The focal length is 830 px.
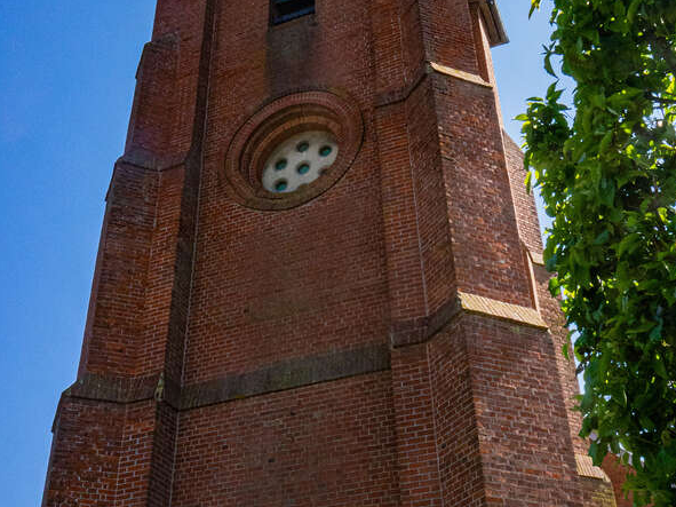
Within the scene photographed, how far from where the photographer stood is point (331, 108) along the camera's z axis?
1278 cm

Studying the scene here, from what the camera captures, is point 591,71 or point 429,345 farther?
point 429,345

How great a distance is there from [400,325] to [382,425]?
1139 mm

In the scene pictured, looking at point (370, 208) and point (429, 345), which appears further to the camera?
point (370, 208)

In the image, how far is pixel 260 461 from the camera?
966 centimetres

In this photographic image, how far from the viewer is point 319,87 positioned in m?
13.1

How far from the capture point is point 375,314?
33.6ft

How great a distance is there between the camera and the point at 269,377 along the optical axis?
1021 cm

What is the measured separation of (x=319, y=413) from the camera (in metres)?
9.67

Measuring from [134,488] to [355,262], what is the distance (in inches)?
152

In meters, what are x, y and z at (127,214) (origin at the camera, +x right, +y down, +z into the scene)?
(-3.08, -0.57, 12.14)

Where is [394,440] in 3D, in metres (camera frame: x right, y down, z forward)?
(0.62, 2.05, 9.15)

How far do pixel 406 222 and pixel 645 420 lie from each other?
585 cm

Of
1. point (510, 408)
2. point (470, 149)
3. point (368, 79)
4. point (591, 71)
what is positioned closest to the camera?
point (591, 71)

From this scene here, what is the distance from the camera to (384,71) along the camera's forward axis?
40.9 ft

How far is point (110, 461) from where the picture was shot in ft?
32.2

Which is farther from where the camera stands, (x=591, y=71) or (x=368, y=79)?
(x=368, y=79)

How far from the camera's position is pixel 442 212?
10017 mm

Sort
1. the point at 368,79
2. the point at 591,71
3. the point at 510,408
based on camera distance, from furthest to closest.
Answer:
the point at 368,79
the point at 510,408
the point at 591,71

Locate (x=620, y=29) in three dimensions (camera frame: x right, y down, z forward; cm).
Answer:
(194, -154, 570)

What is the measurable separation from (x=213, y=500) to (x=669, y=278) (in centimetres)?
642

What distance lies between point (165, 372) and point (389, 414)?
9.79 ft

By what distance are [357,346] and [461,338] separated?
1704 mm
